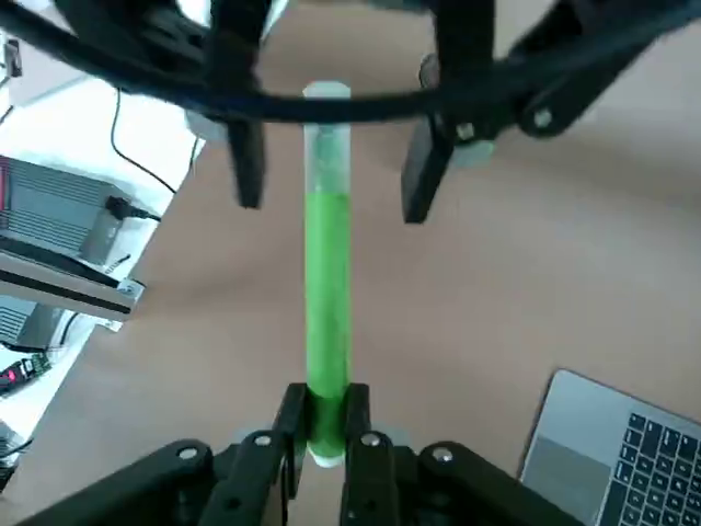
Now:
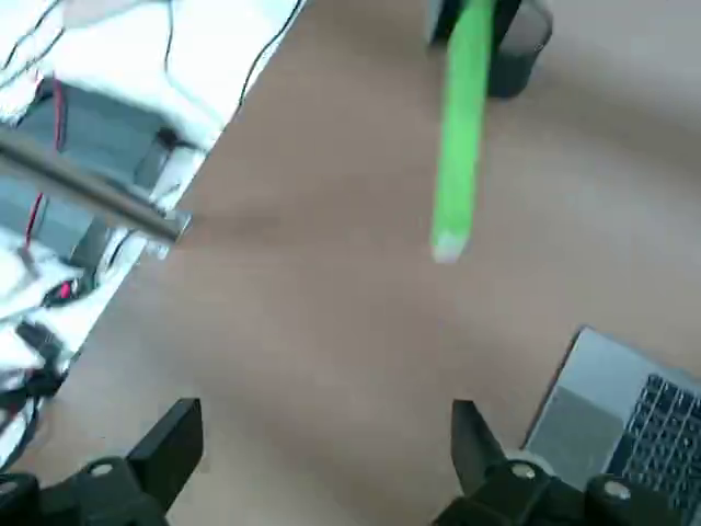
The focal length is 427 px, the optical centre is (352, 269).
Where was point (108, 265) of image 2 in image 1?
[60, 344]
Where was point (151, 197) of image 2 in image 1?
[103, 269]
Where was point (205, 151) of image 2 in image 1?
[156, 219]
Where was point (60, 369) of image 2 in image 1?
[7, 463]
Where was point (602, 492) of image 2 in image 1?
on the gripper
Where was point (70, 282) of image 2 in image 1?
[17, 366]
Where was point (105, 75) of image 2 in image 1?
[53, 148]
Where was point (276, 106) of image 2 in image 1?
[226, 167]
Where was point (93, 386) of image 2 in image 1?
[43, 480]
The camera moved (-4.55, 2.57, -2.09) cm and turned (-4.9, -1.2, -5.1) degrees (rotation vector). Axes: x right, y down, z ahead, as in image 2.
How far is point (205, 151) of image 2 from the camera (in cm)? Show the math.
Match in image 1: (156, 219)
Lens distortion: small
With the camera's turn undone = (156, 219) rotated by (4.9, 1.2, 5.1) degrees = (171, 165)
Parallax in x = 171 − 205 = -34 px
Pixels from centre = 171 − 352 = -181 px
Depth = (focal length × move right − pixels from centre × move ahead) / parallax = (427 × (-4.55) − (-181) × (-2.09)) / (-34) = (-1942.85 − 378.29) / (-34) = -2321.14 / (-34) = 68.3 cm
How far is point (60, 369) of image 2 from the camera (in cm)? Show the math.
Match in image 1: (7, 463)
Lens distortion: small
With the camera's turn undone = (7, 463) rotated by (4.9, 1.2, 5.1) degrees = (18, 389)
Parallax in x = 18 − 60 = -42 px
Pixels from centre = 18 − 352 = -334 px
Depth = (focal length × move right − pixels from centre × move ahead) / parallax = (427 × (-4.55) − (-334) × (-2.09)) / (-42) = (-1942.85 − 698.06) / (-42) = -2640.91 / (-42) = 62.9 cm
